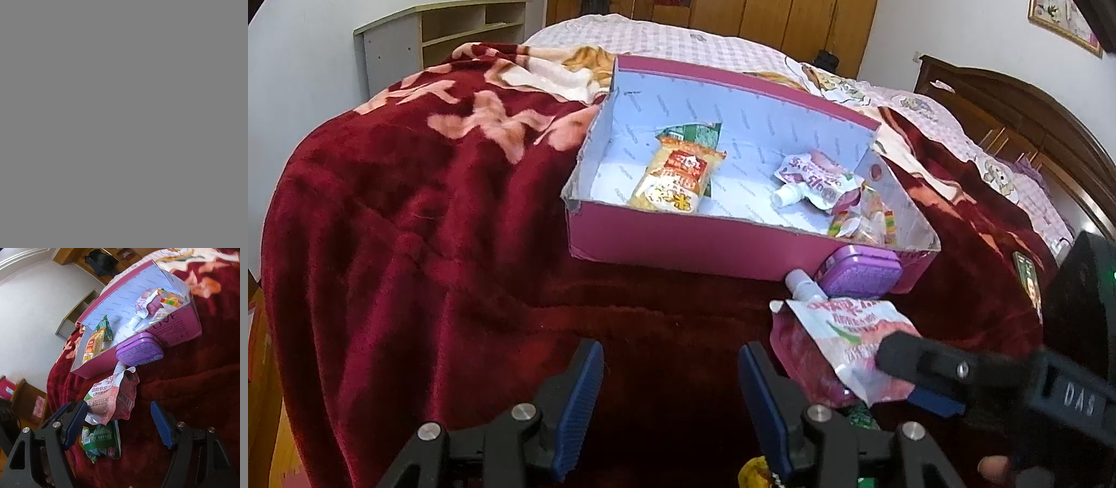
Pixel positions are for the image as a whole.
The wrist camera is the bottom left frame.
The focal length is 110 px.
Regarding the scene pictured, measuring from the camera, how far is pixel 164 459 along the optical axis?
0.075 m

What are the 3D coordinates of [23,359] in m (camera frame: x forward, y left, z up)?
(1.080, 1.241, 0.129)

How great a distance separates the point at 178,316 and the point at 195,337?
40 mm

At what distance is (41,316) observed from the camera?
1353 millimetres

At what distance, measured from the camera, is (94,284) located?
8.122 feet

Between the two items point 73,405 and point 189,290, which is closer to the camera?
point 189,290

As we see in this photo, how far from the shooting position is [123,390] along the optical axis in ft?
0.386

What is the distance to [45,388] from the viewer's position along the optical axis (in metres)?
1.223

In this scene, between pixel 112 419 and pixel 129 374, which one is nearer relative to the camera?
pixel 112 419

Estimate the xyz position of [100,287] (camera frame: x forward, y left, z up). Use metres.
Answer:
(2.611, 0.550, 2.302)

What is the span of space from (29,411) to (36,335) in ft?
3.421

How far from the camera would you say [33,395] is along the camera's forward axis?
972mm

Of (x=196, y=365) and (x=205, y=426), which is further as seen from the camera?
(x=196, y=365)

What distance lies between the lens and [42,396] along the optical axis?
1076 millimetres

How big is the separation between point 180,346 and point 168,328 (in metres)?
0.032

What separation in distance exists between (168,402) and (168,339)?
0.077 metres

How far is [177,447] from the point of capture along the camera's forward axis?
0.048 meters
